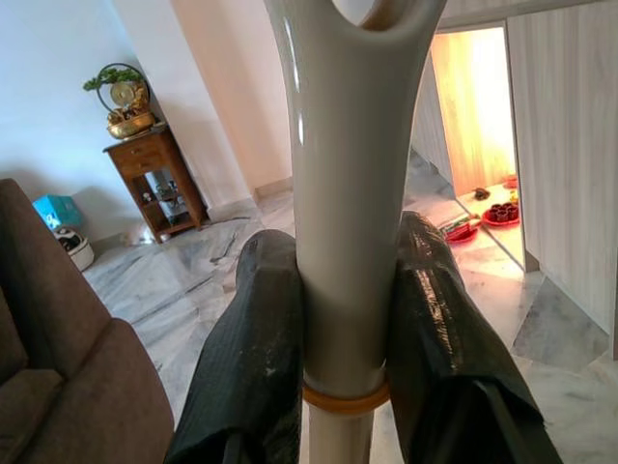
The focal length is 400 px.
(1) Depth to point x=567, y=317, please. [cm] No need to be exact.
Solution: Somewhere near 103 centimetres.
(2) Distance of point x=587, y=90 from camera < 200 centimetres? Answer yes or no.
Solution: yes
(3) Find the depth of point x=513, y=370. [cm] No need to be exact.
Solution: I'd estimate 6 centimetres.
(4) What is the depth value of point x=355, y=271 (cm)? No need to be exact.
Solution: About 7 centimetres.
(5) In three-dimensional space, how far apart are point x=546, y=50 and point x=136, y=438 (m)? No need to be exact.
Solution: Best guess: 1.22 metres.
